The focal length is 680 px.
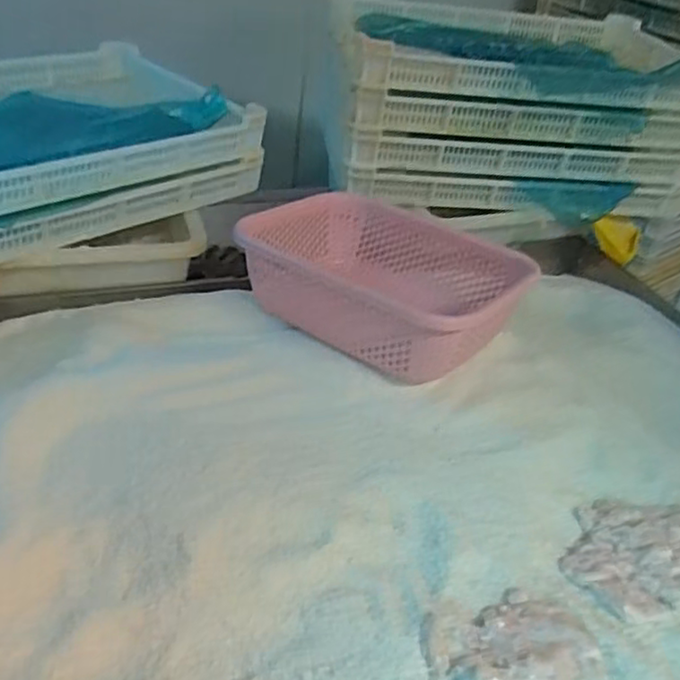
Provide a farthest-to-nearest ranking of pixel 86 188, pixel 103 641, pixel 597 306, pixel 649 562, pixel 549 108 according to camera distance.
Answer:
pixel 597 306 > pixel 549 108 > pixel 86 188 > pixel 649 562 > pixel 103 641

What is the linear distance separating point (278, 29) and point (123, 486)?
52.9cm

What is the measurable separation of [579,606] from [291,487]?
246 mm

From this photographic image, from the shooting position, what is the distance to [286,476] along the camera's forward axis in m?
0.577

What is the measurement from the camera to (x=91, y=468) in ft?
1.853

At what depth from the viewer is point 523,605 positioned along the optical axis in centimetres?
51.5

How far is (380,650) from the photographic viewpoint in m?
0.486

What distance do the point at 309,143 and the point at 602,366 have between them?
20.18 inches

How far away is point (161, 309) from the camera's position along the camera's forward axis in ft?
2.360

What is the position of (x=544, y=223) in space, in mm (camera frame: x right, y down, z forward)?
(254, -144, 839)

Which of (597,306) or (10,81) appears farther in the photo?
(597,306)

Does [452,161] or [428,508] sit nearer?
[428,508]

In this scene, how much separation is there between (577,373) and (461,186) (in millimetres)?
257

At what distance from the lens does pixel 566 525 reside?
1.980 ft

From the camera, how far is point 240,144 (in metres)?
0.692

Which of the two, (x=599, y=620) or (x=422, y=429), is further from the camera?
(x=422, y=429)

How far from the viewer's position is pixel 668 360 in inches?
29.10

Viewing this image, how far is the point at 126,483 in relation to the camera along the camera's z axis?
559 mm

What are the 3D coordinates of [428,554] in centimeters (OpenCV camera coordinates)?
(7.1, 17.3, 54.5)

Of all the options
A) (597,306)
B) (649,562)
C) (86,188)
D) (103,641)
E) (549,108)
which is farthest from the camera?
(597,306)

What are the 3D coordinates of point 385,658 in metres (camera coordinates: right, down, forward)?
(0.032, 0.227, 0.481)

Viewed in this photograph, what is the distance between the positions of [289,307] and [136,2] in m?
0.338

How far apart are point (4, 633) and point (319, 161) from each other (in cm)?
72.5
